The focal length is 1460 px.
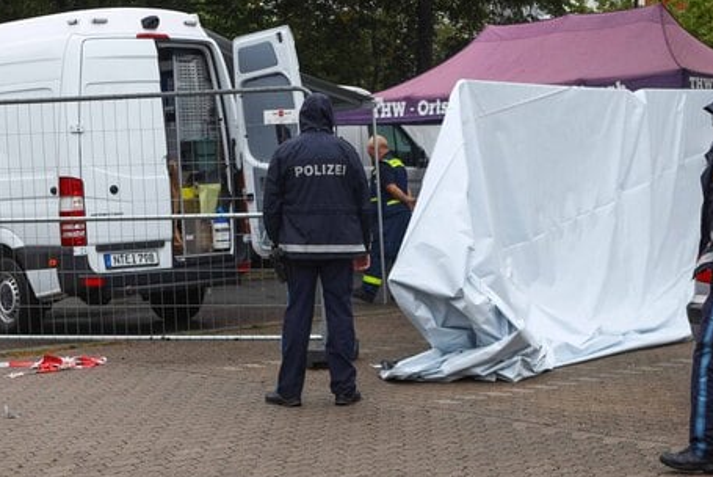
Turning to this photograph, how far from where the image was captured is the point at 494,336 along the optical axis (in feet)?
32.5

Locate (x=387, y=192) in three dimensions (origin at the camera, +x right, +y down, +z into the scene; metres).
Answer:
(0.31, -0.45, 14.31)

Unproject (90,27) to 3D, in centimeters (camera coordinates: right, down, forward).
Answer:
(-224, -177, 1218)

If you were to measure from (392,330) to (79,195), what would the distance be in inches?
121

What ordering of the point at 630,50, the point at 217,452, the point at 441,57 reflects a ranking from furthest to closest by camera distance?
the point at 441,57 > the point at 630,50 > the point at 217,452

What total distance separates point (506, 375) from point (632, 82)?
6.47 meters

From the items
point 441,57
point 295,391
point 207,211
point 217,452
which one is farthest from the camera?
point 441,57

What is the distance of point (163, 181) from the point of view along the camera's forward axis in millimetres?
11117

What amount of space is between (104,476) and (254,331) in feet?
14.7

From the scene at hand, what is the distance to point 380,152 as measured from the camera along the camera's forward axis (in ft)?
41.6

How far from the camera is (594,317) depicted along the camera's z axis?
11.2 m

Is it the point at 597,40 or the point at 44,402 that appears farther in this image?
the point at 597,40

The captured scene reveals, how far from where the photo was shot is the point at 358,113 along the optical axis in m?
18.8

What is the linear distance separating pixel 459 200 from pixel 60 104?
130 inches

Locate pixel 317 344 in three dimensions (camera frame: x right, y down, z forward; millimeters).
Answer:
(-285, 768, 10622)

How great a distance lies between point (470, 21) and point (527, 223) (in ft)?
59.8

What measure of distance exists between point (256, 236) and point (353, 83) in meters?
17.1

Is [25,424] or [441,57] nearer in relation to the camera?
[25,424]

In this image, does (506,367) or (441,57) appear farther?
(441,57)

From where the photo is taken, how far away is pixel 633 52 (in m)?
15.8

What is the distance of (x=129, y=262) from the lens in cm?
1112

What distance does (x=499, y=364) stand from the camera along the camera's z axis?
989 cm

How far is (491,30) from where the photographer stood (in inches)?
710
